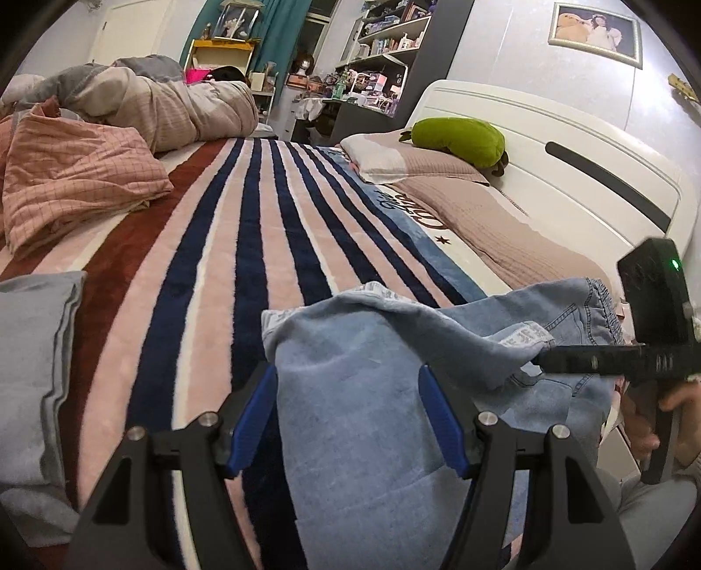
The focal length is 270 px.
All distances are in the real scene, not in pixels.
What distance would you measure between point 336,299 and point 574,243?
86.5cm

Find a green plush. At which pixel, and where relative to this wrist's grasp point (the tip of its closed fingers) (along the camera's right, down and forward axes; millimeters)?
(460,140), offset (392, -574, 637)

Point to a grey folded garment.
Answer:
[31,351]

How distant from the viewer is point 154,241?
9.83 inches

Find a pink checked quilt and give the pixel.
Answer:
(75,176)

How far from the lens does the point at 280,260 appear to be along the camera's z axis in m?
0.30

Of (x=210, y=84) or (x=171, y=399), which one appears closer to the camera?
(x=171, y=399)

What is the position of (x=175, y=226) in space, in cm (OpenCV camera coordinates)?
(-22.6, -9.0, 28.9)

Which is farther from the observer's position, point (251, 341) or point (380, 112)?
point (380, 112)

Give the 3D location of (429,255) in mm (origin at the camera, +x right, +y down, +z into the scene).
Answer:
(141, -70, 453)

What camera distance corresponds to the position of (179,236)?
273 millimetres

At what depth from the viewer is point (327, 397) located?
4.40 inches

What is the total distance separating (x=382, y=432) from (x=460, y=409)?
3.9 cm

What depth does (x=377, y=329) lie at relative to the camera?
0.14 metres

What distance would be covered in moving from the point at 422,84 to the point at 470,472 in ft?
5.80

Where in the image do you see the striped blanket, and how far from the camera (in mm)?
(263, 219), 374 mm

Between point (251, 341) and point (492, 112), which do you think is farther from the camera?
point (492, 112)

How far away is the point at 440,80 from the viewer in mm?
1085

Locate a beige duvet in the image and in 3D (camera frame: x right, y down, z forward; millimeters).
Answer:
(184, 110), at (-461, -521, 515)

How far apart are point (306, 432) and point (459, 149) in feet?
3.21

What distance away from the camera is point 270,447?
0.436 feet

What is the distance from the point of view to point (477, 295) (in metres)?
0.38

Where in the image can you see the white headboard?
(570, 145)
